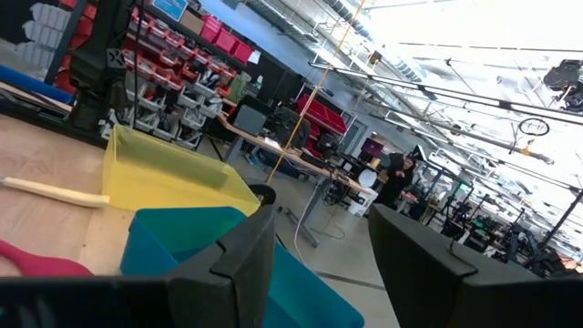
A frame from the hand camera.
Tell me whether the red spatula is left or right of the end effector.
left
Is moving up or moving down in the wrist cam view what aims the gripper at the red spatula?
down
